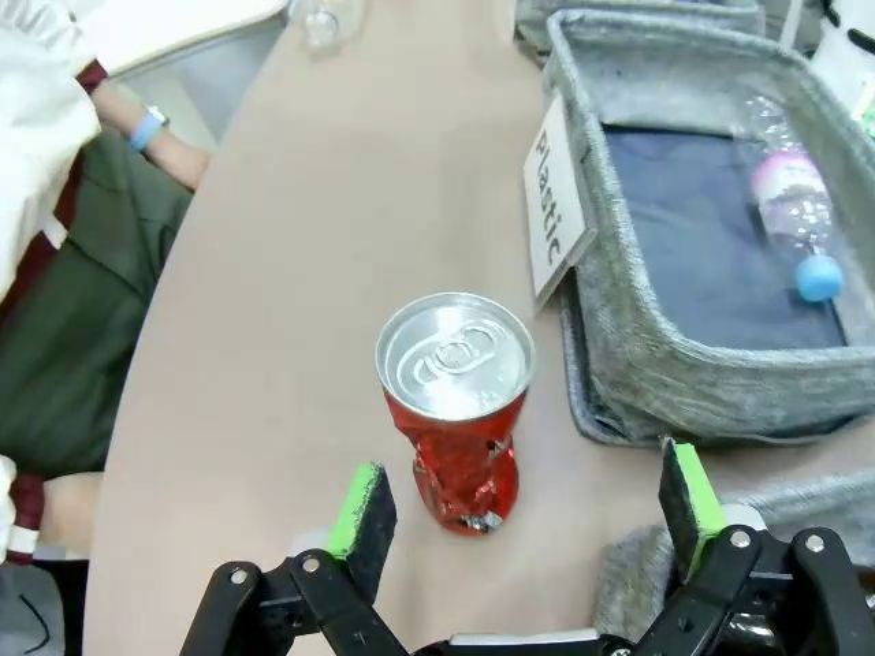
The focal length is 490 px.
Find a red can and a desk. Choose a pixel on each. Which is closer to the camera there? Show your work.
Red can: at (453, 409), depth ≈ 14.7 cm
Desk: at (272, 342), depth ≈ 31.5 cm
Comparison: 14.7 < 31.5
Closer to the camera: red can
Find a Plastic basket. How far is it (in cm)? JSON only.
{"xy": [628, 383], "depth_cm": 20.8}
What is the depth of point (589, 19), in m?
0.297
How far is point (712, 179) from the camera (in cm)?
32.3
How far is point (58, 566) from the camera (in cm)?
63.7
